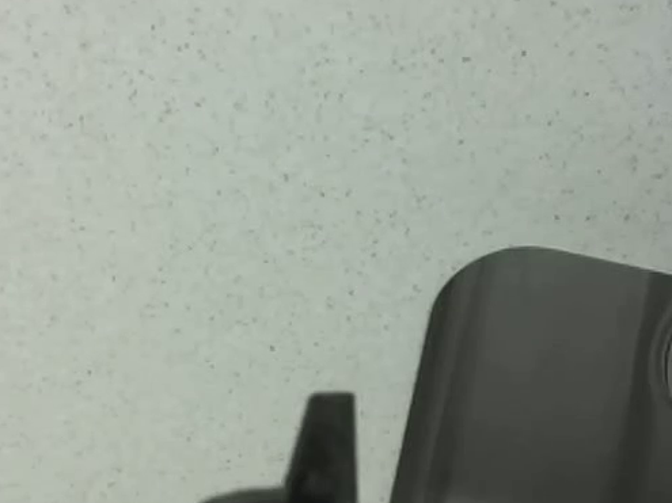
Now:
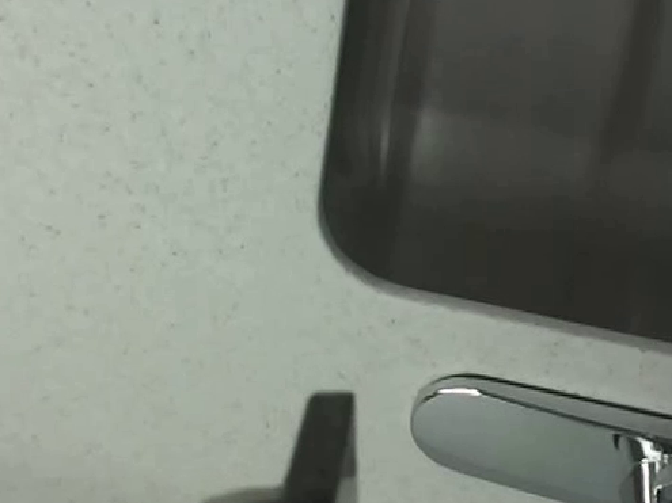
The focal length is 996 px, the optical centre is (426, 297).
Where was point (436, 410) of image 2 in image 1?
out of view
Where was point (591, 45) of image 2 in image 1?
[596, 448]
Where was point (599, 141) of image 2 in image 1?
out of view
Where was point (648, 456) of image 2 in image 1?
out of view
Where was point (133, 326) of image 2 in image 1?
out of view
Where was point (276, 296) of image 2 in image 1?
out of view
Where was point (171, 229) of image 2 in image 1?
out of view
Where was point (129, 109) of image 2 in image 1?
out of view
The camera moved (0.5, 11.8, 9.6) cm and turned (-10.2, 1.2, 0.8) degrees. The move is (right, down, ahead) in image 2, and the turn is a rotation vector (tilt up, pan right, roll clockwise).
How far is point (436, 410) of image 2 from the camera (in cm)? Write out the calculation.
In image 1: out of view, so can't triangulate
Depth ≈ 48.2 cm
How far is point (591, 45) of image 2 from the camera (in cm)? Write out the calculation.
In image 1: (596, 448)
Lens distortion: small
Corrected for the turn = (596, 448) rotated by (10.2, -1.2, -0.8) degrees = (574, 267)
Parallax in y = 267 - 45 = 222 px
Pixels from centre = 267 - 297 = -30 px
Depth = (focal length * move down - pixels from centre * move ahead) / parallax = (996 * 11.8 - (-30) * 9.6) / 222 = (11752.8 - (-288)) / 222 = 12040.8 / 222 = 54.2 cm
